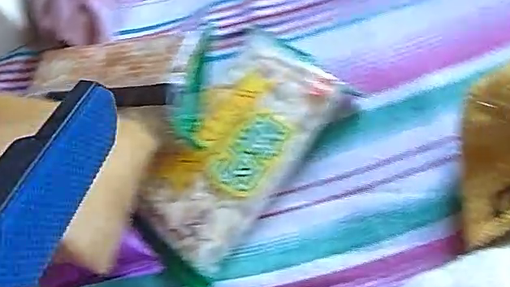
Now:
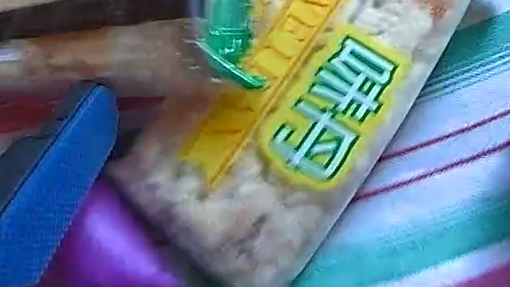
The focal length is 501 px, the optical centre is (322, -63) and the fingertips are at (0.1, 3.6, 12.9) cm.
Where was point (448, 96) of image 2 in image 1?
[326, 158]
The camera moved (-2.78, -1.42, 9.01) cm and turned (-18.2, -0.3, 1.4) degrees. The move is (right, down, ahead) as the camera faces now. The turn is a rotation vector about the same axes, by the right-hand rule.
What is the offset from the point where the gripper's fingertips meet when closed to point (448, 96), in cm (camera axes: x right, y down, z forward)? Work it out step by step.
In image 1: (326, 158)
Lens distortion: significant, but it mostly cancels in the depth
Corrected for the turn = (326, 158) rotated by (18.2, 0.3, -1.4) degrees = (331, -14)
Parallax in x = 331 - 448 = -117 px
Pixels from centre = 331 - 322 = 9 px
Depth = (focal length * move right - pixels from centre * move ahead) / parallax = (501 * (-2.78) - 9 * 9.01) / (-117) = (-1392.78 - 81.09) / (-117) = -1473.87 / (-117) = 12.6 cm
Right of the camera ~ 3.3 cm
Down from the camera ~ 4.2 cm
From the fingertips = (right, down, depth) - fingertips = (3.3, 4.2, 12.6) - (0.1, 3.6, 12.9) = (3.2, 0.6, -0.3) cm
If I closed now, would that point be between the fingertips? maybe
